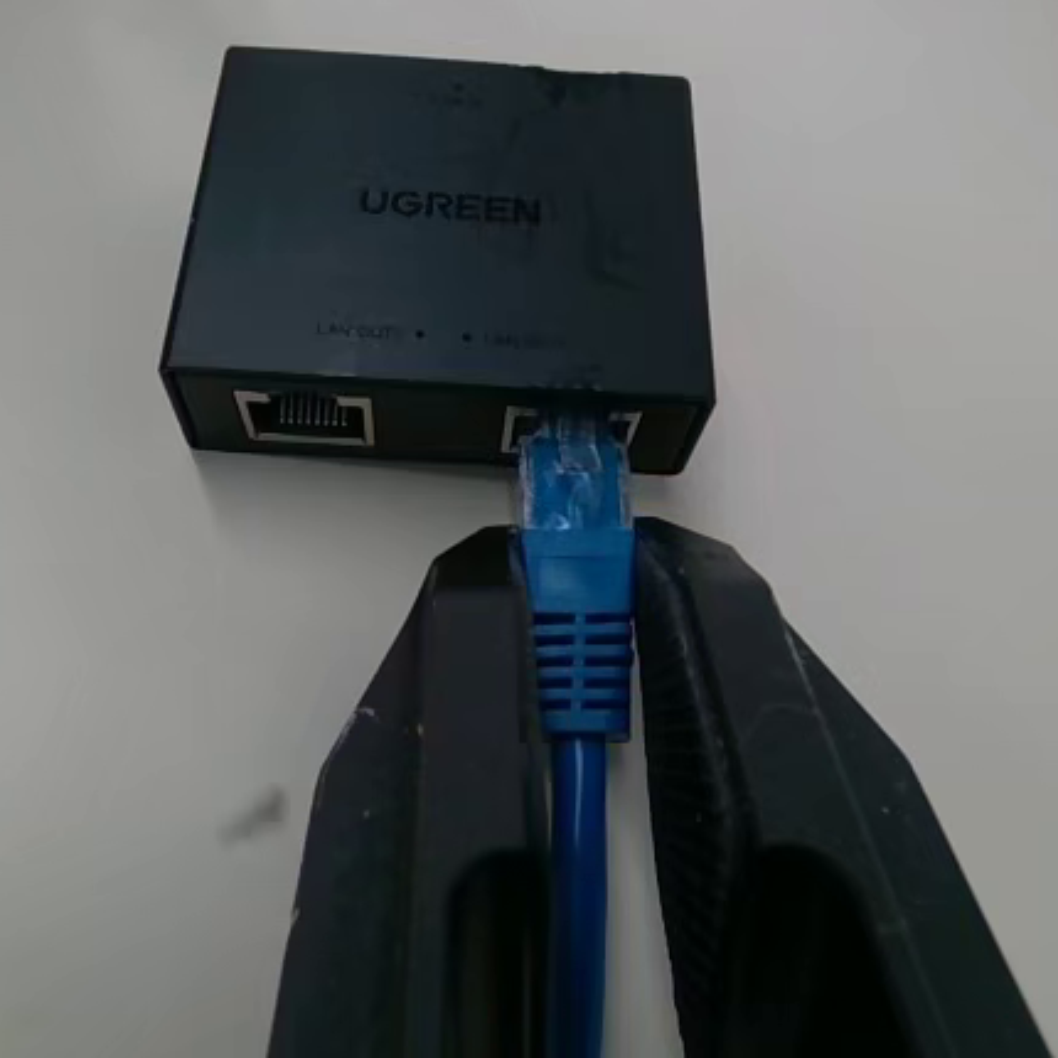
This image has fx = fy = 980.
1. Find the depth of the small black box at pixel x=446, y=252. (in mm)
102 mm.
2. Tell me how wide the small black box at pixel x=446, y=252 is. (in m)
roughly 0.054 m
